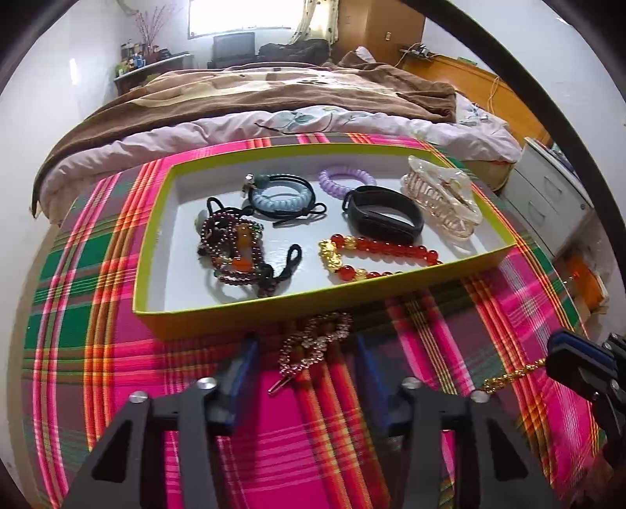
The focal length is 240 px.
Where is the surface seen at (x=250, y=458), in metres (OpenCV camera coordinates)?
(-0.029, 0.090, 0.089)

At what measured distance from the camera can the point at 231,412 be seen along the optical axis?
0.068m

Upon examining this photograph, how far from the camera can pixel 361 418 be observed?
10.6 centimetres

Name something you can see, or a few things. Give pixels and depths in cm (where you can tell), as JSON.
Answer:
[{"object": "red bead bracelet", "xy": [376, 253]}, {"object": "plaid cloth", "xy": [489, 313], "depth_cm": 14.8}, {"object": "rhinestone hair clip", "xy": [313, 344], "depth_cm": 12.6}, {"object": "yellow-green tray", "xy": [157, 313], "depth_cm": 9.6}]

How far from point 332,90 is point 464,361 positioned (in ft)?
3.178

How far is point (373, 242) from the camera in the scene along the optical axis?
163 mm

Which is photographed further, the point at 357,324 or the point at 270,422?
the point at 357,324

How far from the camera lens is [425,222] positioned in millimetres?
196

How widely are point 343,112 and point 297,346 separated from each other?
597mm

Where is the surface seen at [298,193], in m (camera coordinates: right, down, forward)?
(-0.011, -0.070, 0.203)

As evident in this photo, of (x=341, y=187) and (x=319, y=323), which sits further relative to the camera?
(x=341, y=187)

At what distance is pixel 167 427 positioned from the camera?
6.2 centimetres

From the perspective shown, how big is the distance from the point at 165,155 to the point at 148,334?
500mm

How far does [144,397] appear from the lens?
6.4 cm

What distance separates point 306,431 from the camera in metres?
0.101

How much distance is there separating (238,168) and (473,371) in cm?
24.6

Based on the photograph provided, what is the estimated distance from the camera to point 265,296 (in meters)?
0.135

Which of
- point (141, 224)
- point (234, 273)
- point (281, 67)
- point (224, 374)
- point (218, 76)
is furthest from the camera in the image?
point (281, 67)
